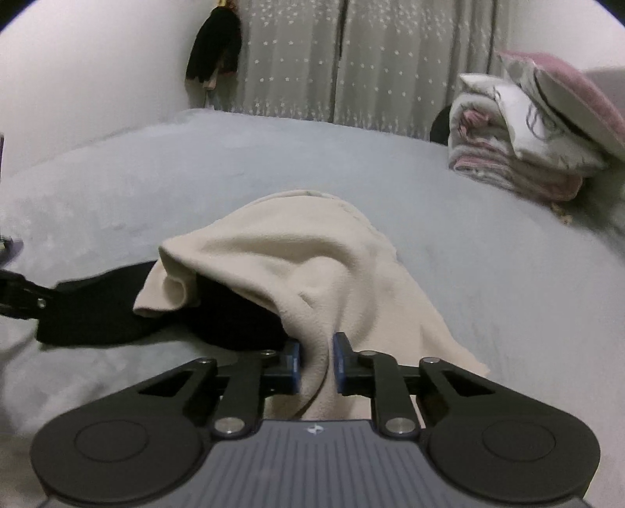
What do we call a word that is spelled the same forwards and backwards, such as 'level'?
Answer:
A word like that is called a palindrome.
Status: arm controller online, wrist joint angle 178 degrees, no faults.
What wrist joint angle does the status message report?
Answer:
The reported wrist joint angle is 178 degrees.
How far away from the viewer does the black garment seen at <102, 305> sit, in mm? Format: JSON
Answer:
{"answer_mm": 205}
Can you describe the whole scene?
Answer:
A dark two-fingered gripper in the foreground holds cream cloth that lies over something black on a broad, pale grey surface like a bed. Folded bedding and pillows are stacked at the back right, and grey patterned curtains hang behind. Part of another dark device shows at the left edge.
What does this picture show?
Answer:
A robot gripper is pinching a piece of cream fabric on a bed-like surface covered in pale grey, with a black item partly beneath the fabric.
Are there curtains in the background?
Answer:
Yes, there are.
what depth is the cream garment seen at <296, 257> at
Report lengths in mm. Format: JSON
Answer:
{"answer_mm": 179}
Say the depth of point <377, 117>. Report lengths in mm. Format: JSON
Answer:
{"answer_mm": 2115}
